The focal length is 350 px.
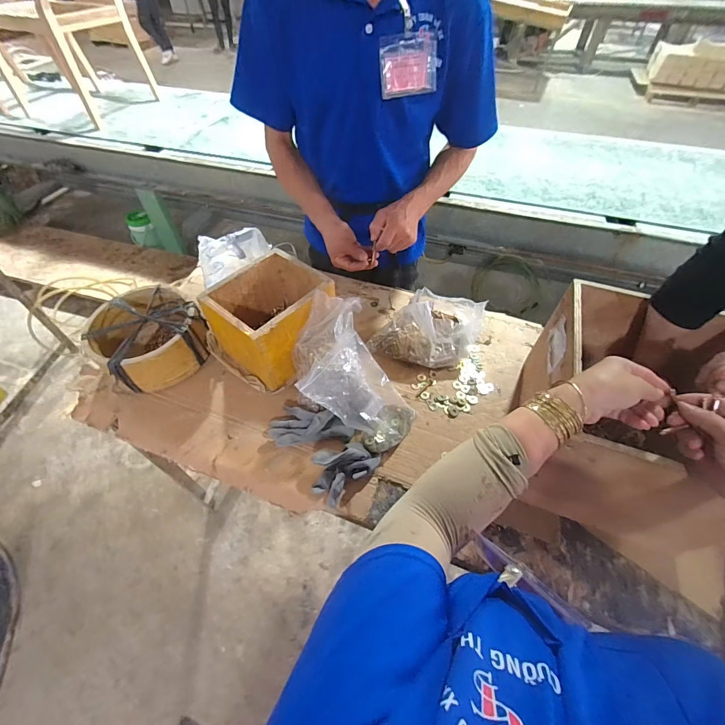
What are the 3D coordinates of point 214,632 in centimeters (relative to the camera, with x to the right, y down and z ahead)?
(-49.7, 90.6, 118.5)

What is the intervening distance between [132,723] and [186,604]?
31.7 centimetres

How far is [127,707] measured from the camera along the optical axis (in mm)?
1098

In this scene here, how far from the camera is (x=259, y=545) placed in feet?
4.390

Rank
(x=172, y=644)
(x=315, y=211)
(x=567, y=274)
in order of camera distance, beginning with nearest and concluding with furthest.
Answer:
(x=315, y=211)
(x=172, y=644)
(x=567, y=274)

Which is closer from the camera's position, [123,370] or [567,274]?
[123,370]

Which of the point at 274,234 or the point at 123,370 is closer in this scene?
the point at 123,370

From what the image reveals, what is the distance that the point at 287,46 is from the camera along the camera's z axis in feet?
2.191

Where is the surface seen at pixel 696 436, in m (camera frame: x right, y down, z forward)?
(0.368, 0.082, 0.390)

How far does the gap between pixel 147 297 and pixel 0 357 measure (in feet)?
6.169

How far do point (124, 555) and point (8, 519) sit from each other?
0.514 m

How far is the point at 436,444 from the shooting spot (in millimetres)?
700

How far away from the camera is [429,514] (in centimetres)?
32.1

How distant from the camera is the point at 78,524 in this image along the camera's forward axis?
1.374 meters

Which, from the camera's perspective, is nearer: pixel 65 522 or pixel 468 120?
pixel 468 120

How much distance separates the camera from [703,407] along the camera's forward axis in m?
0.397

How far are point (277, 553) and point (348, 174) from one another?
128.6 cm

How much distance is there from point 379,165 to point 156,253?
209.3 centimetres

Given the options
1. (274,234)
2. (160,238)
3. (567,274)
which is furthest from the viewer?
(274,234)

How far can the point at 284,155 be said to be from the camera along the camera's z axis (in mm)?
818

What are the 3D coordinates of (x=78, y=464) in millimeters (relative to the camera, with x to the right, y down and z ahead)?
(-1237, 446, 1540)

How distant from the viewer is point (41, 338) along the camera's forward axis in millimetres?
1759

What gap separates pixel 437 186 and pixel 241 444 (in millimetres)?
697
